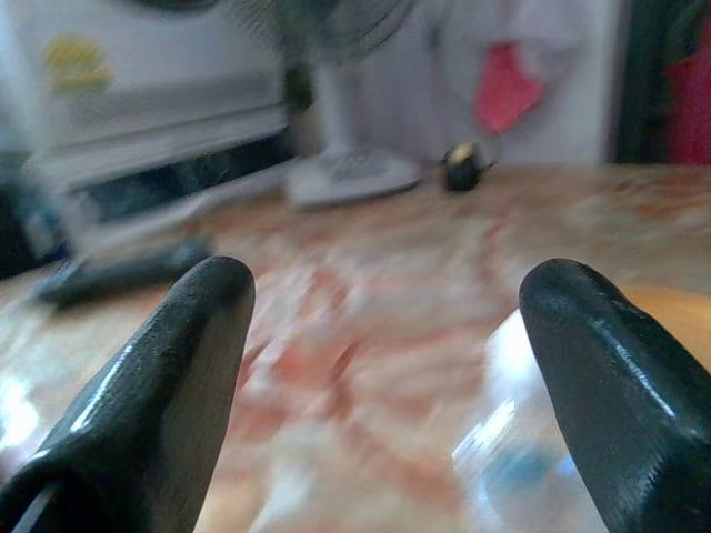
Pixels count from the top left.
Identify whichever of the surface at (246, 227) and the surface at (460, 415) lies farther from the camera.
the surface at (246, 227)
Estimate the true distance between the surface at (13, 340) and the surface at (116, 179). I need it in centimeters.
46.6 centimetres
Give me the range from the camera to the surface at (116, 179). I need it in centimeters.
85.3 centimetres
Is the surface at (376, 263) set back farther from the camera than the surface at (352, 391)? Reply YES or NO.
YES
Is the distance from the camera to the surface at (579, 363) greater than the distance to the surface at (13, 340)? Reply YES or NO.
NO
Roughly how far is the surface at (352, 391) from the surface at (376, 263) in the actual scene (centimeters)?
22.3 centimetres
